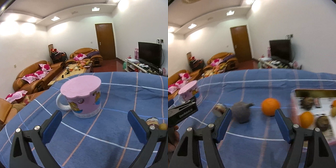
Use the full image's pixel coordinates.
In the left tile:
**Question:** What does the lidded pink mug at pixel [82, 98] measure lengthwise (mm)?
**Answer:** 116 millimeters.

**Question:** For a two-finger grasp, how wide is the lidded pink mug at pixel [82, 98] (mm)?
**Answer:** 81 millimeters.

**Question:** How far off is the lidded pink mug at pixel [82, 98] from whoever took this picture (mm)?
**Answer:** 157 millimeters.

